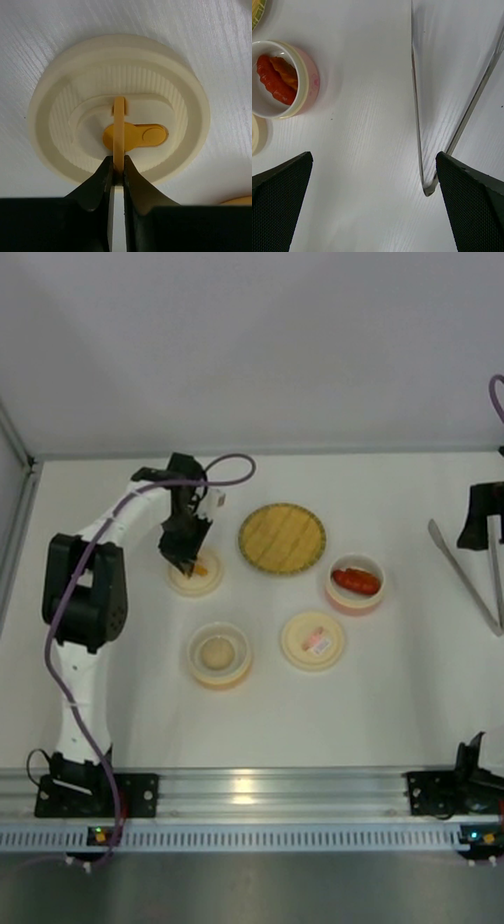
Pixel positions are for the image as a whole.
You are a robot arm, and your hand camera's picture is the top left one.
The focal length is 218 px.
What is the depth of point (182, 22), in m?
0.112
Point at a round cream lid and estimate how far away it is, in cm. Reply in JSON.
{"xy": [63, 97], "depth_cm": 12.9}
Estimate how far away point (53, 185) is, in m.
0.192
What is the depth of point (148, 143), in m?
0.148
